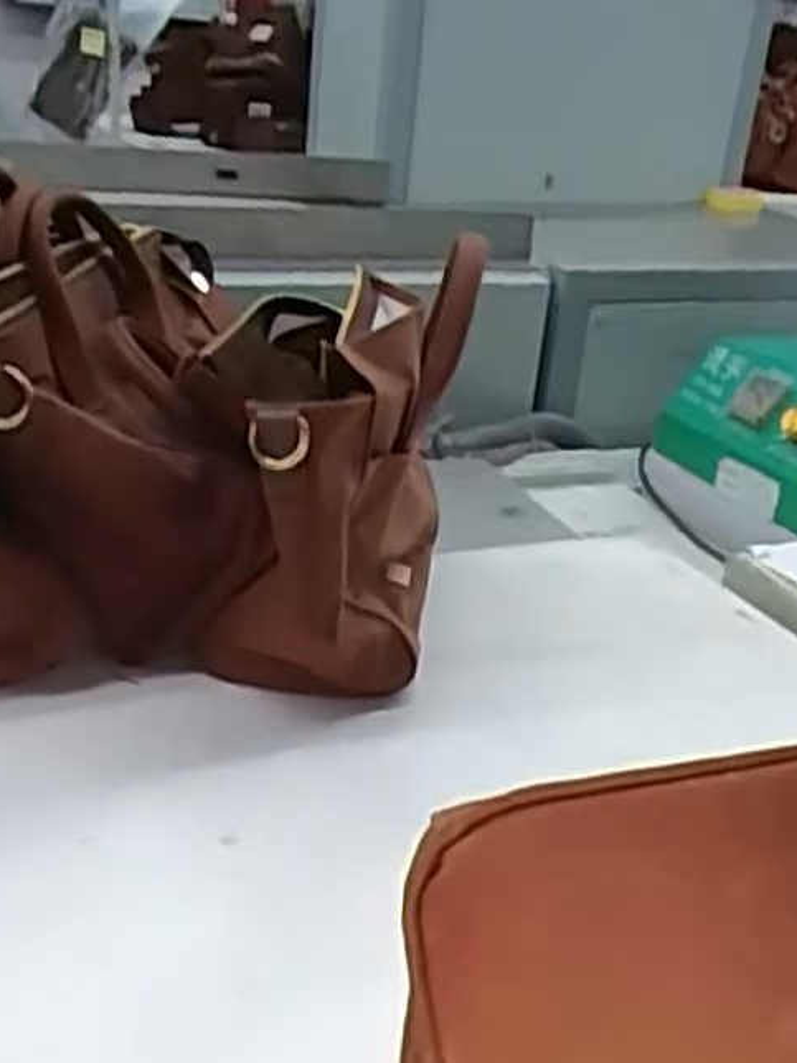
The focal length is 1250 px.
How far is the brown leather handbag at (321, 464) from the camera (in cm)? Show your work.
Opposite edges: (360, 270), (289, 691)
True span: about 24.5 cm
Apparent span = sqrt((360 - 289)^2 + (691 - 270)^2) = 427 px
Distance from the camera = focal length * true span / apparent span = 1250 * 24.5 / 427 = 71.7 cm
